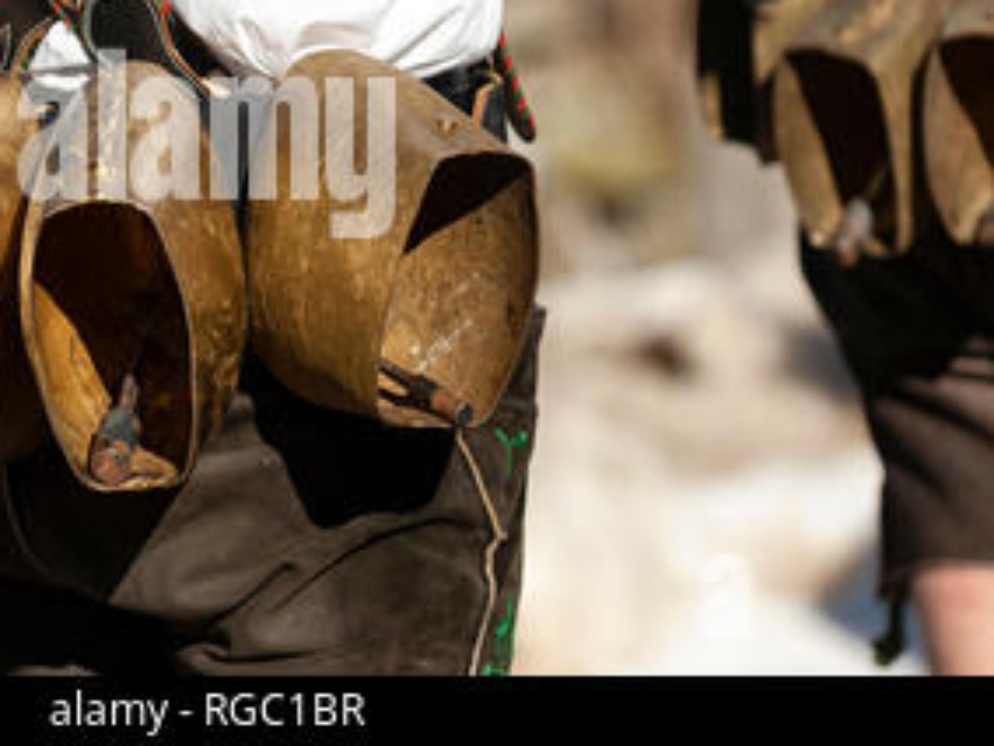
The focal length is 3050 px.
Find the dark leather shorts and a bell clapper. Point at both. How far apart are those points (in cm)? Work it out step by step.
Dark leather shorts: at (236, 551), depth ≈ 184.0 cm
Bell clapper: at (117, 439), depth ≈ 172.3 cm
Difference in the image plane ≈ 10.3 cm
Depth difference = 184.0 - 172.3 = 11.7 cm
Total distance = √(difference in the image plane² + depth difference²) = √(10.3² + 11.7²) = 15.6 cm
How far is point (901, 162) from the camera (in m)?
2.266
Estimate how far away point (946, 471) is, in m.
2.428
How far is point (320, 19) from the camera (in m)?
1.757
